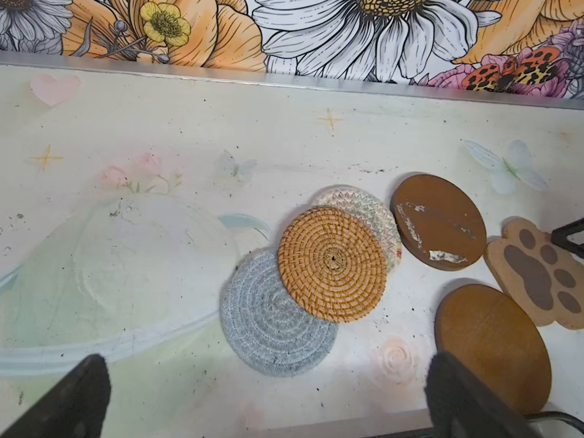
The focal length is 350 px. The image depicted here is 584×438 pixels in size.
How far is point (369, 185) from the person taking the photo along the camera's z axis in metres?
0.425

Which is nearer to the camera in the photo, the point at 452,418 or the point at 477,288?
the point at 452,418

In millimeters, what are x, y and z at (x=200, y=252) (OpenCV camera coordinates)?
(-89, 29, 338)

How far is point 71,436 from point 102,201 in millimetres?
296

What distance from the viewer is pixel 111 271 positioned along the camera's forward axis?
1.022ft

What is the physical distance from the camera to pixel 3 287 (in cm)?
28.6

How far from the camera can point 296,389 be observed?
12.25 inches

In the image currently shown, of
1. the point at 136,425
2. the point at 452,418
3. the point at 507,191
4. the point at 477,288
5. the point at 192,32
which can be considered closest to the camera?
the point at 452,418

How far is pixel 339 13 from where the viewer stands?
1.403 ft

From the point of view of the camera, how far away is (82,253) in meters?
0.311

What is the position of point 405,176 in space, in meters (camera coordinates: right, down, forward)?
(0.139, -0.052, 0.444)

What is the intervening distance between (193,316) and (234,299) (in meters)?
0.038

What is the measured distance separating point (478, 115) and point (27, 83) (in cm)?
60.3

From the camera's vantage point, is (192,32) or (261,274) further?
(192,32)

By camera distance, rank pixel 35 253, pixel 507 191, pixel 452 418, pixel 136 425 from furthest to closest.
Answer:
pixel 507 191, pixel 35 253, pixel 136 425, pixel 452 418

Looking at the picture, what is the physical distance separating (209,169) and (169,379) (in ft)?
0.638

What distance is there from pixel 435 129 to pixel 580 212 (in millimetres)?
205

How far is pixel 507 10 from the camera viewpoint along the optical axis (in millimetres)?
458

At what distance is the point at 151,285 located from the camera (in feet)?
1.033

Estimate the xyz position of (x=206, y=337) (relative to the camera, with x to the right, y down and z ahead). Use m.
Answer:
(-0.075, 0.093, 0.309)

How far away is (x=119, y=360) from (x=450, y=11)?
525 mm

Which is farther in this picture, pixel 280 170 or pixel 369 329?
pixel 280 170

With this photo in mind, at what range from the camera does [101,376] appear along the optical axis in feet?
0.309
